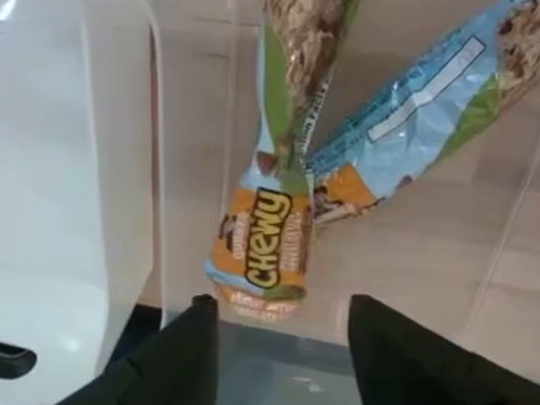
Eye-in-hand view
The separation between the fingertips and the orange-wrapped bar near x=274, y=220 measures 2.0 inches.
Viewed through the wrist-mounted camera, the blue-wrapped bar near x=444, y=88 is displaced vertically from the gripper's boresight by 1.9 inches up.
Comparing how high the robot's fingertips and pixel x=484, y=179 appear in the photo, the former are lower.
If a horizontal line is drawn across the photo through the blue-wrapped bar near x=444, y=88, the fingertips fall below it.
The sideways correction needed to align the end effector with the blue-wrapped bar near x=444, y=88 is 2.0 inches to the right.
